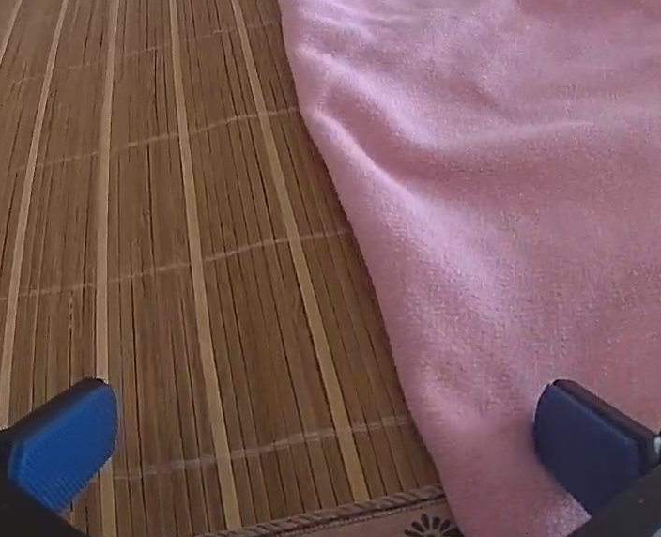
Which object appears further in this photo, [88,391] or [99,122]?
[99,122]

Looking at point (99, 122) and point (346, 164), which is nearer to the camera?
point (346, 164)

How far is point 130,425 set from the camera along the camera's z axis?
168 millimetres

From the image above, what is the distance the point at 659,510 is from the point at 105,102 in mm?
246

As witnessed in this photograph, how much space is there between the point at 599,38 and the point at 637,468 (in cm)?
20.5

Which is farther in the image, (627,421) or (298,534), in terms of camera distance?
(298,534)

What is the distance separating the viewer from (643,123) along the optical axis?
0.218 meters

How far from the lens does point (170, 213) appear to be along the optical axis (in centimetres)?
21.8

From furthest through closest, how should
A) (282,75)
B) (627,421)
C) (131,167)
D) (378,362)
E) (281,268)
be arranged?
1. (282,75)
2. (131,167)
3. (281,268)
4. (378,362)
5. (627,421)

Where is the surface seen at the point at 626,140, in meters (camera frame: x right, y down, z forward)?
(0.097, -0.041, 0.214)

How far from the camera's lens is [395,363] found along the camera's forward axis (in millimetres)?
171

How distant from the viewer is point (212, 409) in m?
0.170

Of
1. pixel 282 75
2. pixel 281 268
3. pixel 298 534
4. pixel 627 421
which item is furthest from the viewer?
pixel 282 75

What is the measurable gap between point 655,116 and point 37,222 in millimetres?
213

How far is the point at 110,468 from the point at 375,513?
0.064 metres

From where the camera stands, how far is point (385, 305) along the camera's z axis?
0.595 ft

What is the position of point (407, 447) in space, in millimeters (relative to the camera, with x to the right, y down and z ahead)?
(18, 41, 158)

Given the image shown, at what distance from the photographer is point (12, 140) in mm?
253

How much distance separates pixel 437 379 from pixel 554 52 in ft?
0.503

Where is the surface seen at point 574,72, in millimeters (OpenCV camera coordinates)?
(90, -71, 242)

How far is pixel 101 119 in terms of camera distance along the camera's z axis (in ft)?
0.839

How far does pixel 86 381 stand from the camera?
0.135 meters

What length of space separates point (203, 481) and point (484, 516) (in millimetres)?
64
